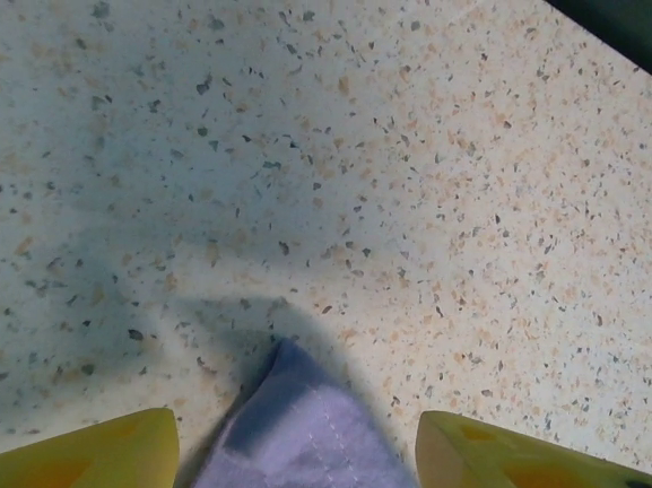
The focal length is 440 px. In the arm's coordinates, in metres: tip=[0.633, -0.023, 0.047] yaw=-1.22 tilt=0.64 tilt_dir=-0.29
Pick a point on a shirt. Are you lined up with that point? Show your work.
Shirt: at (307, 458)
Where the gripper would land, going straight down: (266, 408)
Gap right in the image ≈ 0.015 m
Gap up in the image ≈ -0.017 m
Image right, in the arm's axes = (cos(yaw), sin(yaw)) = (cos(-1.22), sin(-1.22)) = (0.344, -0.939)
Image up, in the arm's axes = (-sin(yaw), cos(yaw)) = (0.939, 0.344)
Move = gap right * image right + gap up * image up = 0.015 * (0.344, -0.939) + (-0.017) * (0.939, 0.344) = (-0.011, -0.020) m
New position = tip + move = (0.633, -0.023) + (-0.011, -0.020) = (0.622, -0.043) m
Length of the move = sqrt((-0.011)^2 + (-0.020)^2) = 0.023 m
Lined up (within 0.02 m)? 0.023 >= 0.02, so no
